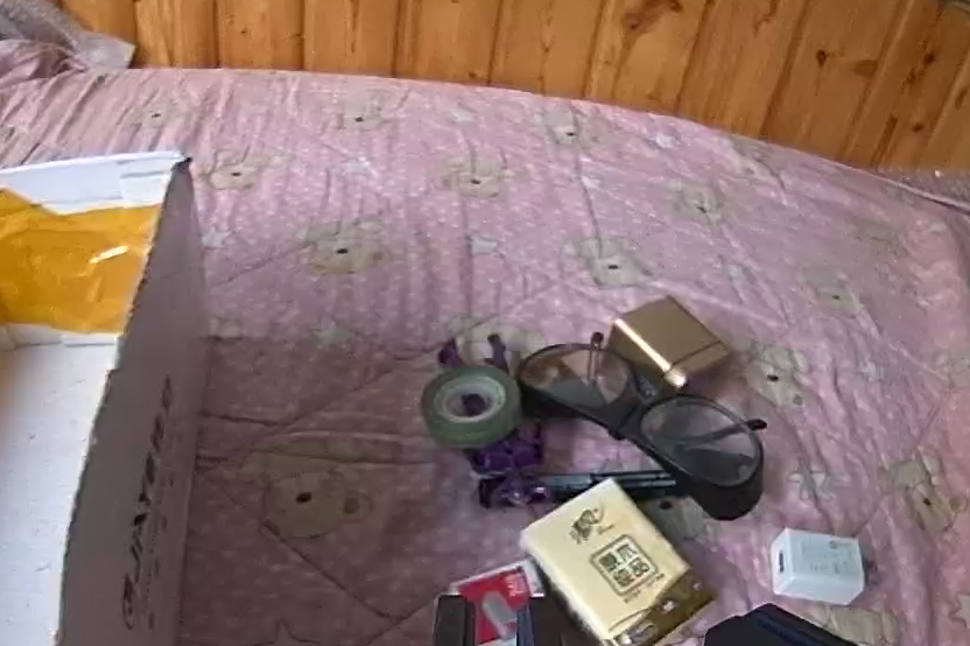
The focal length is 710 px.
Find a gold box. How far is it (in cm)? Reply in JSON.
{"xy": [672, 346], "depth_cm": 37.5}
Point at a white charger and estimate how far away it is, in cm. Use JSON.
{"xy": [817, 567], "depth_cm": 30.9}
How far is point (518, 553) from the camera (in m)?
0.319
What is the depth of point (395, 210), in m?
0.464
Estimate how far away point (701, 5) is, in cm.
50.5
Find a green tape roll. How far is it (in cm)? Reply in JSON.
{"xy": [472, 405], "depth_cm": 35.3}
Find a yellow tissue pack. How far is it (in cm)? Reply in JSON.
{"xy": [613, 580], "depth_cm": 29.4}
